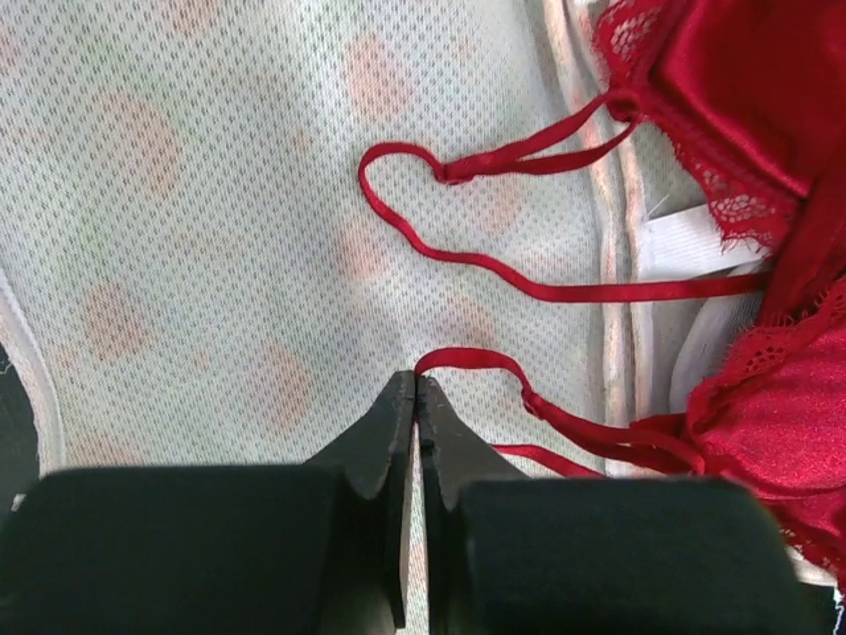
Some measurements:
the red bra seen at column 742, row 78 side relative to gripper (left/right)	right
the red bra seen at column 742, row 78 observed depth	0.149 meters
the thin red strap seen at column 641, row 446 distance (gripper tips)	0.080 meters
